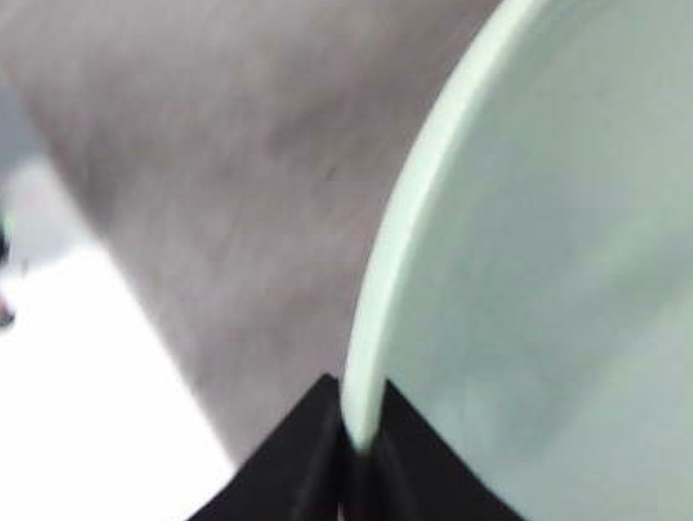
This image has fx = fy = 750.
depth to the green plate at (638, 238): 139 mm
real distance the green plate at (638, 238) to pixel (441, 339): 47 mm
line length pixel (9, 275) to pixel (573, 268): 487 mm
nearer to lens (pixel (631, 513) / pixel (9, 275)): pixel (631, 513)
